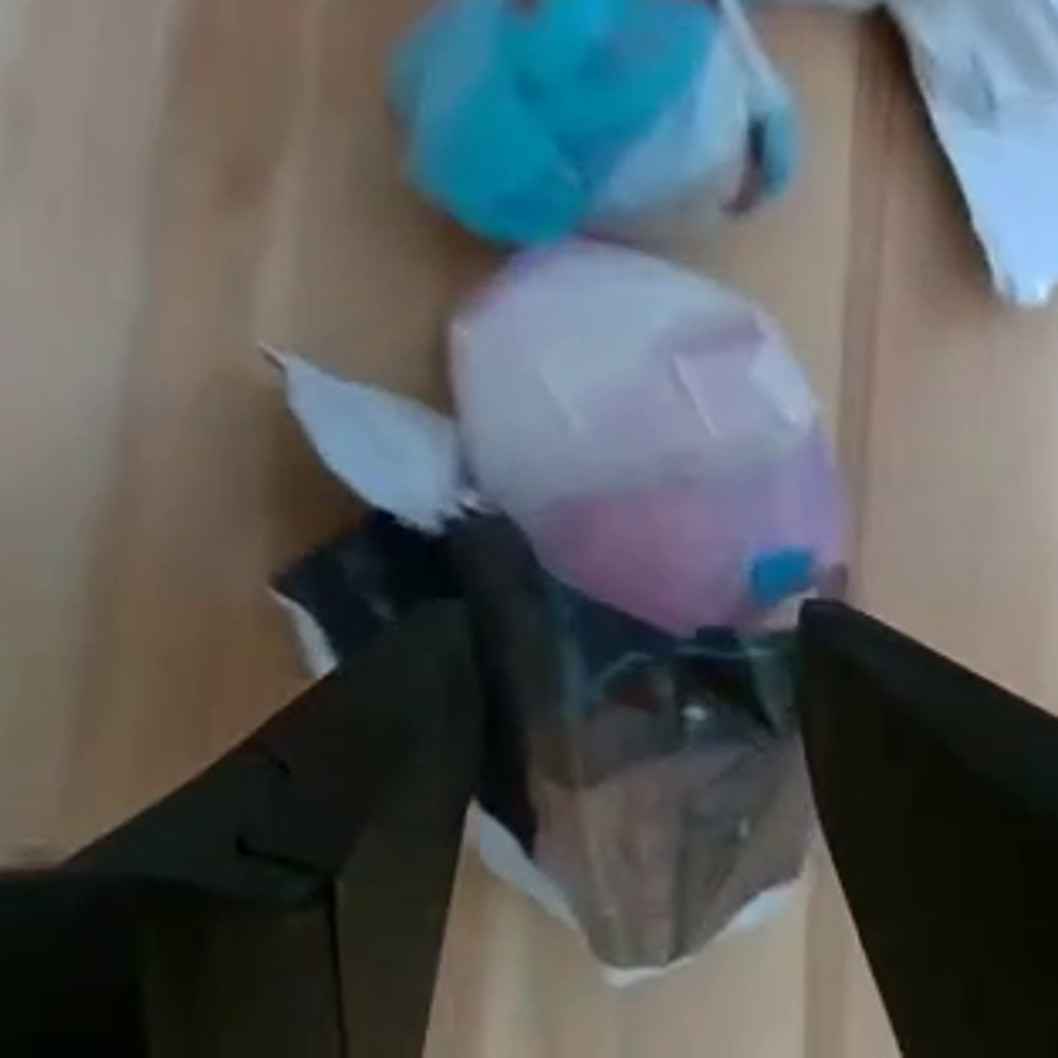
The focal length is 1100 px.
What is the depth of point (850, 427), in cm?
16.3
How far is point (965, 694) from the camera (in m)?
0.082
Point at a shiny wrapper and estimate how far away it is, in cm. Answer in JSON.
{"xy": [650, 785], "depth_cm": 11.3}
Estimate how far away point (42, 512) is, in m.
0.122
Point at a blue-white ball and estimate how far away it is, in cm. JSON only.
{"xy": [569, 79], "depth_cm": 12.5}
